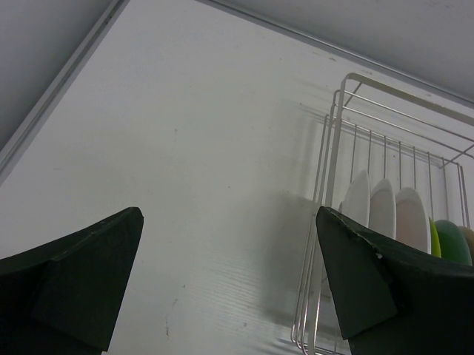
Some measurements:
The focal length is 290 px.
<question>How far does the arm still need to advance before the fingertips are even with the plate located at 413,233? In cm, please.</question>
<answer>About 5.7 cm along the axis.</answer>
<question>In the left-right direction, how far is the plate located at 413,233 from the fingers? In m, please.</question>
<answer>0.180 m right or so.</answer>
